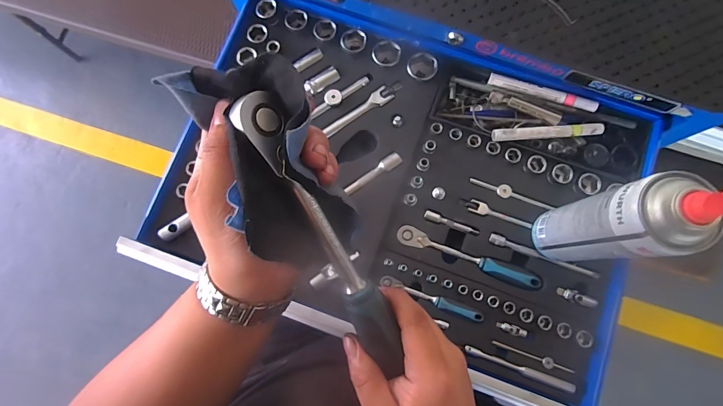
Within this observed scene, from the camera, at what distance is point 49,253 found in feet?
4.63

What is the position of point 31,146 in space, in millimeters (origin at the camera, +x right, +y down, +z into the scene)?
(-1295, -221, 1417)

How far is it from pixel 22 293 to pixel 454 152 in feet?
5.69

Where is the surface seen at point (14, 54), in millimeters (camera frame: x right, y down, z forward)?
(-1361, -582, 1416)

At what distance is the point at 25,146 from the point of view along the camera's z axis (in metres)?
1.42

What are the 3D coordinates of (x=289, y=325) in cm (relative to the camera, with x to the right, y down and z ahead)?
(-9.8, 16.6, 48.7)

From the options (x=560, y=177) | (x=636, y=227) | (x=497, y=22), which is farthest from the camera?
(x=560, y=177)

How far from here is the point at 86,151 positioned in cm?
140.7

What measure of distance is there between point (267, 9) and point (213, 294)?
1.407ft

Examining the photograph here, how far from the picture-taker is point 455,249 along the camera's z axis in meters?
0.47

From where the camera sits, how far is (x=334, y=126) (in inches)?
19.16

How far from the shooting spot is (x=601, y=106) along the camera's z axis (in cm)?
46.7

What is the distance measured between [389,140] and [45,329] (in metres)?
1.65

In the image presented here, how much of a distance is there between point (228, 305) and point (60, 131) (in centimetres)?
168.8

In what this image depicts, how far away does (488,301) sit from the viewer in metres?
0.44

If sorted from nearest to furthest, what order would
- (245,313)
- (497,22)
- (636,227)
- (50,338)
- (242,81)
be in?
1. (242,81)
2. (245,313)
3. (636,227)
4. (497,22)
5. (50,338)

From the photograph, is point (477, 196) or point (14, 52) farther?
point (14, 52)

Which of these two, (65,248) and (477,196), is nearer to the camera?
(477,196)

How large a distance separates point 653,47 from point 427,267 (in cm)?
37.1

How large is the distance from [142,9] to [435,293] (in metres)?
1.24

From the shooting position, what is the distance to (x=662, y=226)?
0.27 m

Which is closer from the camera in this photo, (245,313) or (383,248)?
(245,313)

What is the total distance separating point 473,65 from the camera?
1.638 feet
